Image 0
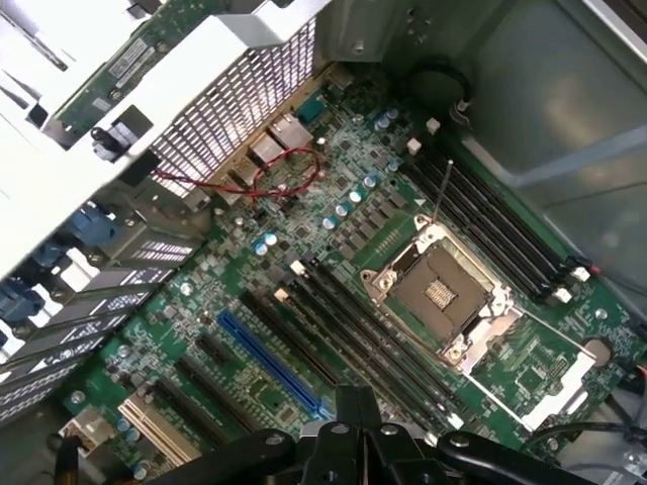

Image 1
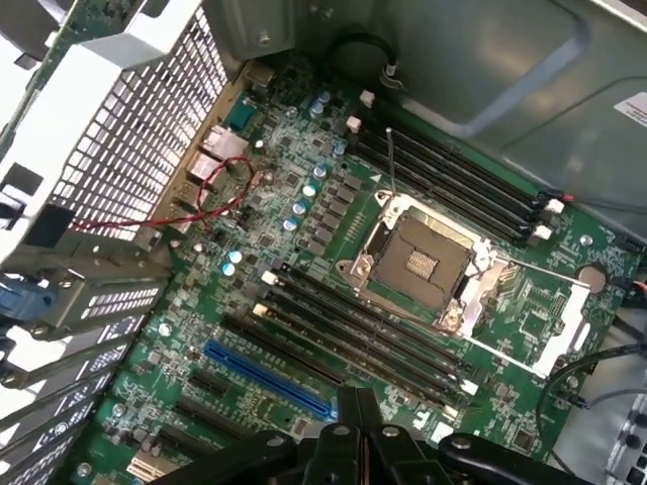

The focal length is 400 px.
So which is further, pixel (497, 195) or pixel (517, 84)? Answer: pixel (497, 195)
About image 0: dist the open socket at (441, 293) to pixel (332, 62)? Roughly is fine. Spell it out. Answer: seventeen centimetres
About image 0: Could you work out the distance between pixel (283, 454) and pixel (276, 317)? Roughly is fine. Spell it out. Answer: eighteen centimetres
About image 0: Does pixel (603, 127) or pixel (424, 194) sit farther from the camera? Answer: pixel (424, 194)
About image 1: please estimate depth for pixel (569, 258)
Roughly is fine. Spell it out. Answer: twenty-eight centimetres
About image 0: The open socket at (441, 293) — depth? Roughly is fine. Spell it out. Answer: twenty-eight centimetres
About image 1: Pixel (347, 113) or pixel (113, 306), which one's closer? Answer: pixel (113, 306)
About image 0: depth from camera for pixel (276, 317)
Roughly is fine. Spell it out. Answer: twenty-seven centimetres
